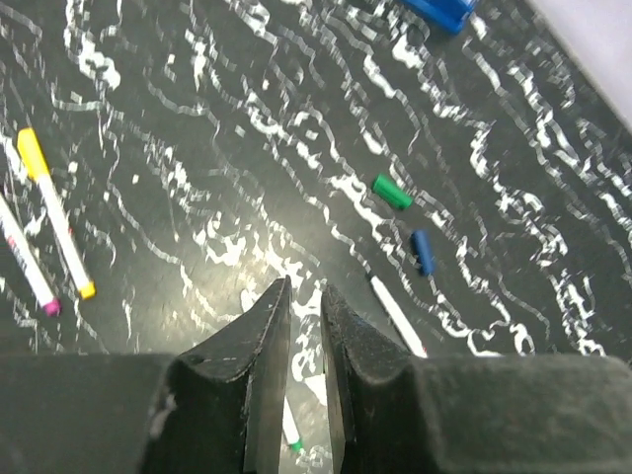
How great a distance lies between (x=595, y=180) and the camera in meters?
0.462

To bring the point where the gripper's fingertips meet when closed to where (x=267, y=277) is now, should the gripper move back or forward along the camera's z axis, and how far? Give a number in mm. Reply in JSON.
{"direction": "forward", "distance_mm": 180}

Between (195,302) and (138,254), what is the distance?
0.194ft

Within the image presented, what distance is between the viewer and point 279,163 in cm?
36.1

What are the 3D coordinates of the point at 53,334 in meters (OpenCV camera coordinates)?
(-0.185, 0.069, 0.278)

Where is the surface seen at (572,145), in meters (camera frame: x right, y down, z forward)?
(0.321, -0.114, 0.467)

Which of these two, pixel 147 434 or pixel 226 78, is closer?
pixel 147 434

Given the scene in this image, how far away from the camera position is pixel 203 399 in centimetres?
4.6

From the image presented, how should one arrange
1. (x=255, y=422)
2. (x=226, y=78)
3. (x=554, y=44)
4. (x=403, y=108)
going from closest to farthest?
1. (x=255, y=422)
2. (x=226, y=78)
3. (x=403, y=108)
4. (x=554, y=44)

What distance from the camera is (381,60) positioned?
0.426 metres

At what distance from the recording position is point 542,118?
466 millimetres

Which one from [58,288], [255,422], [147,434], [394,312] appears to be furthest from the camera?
[394,312]

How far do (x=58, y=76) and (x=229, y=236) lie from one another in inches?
7.97

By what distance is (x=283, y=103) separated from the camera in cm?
38.0

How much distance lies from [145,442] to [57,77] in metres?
0.391

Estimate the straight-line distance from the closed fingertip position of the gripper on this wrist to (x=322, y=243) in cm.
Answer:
20.2

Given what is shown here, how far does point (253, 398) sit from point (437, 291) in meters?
0.323

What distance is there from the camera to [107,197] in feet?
1.029

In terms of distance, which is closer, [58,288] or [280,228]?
[58,288]

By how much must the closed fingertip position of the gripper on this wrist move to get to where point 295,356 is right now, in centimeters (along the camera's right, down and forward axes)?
(-0.9, 7.8, 16.9)

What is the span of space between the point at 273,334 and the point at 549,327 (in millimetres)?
386

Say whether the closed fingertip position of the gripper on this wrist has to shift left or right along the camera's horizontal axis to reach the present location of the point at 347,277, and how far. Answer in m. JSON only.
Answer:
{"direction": "right", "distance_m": 0.036}

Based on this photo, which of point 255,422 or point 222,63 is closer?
point 255,422

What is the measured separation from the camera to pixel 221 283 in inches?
12.54

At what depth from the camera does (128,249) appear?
307mm

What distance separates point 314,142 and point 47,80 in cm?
23.7

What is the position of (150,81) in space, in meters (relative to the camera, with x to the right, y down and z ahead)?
(-0.144, -0.144, 0.350)
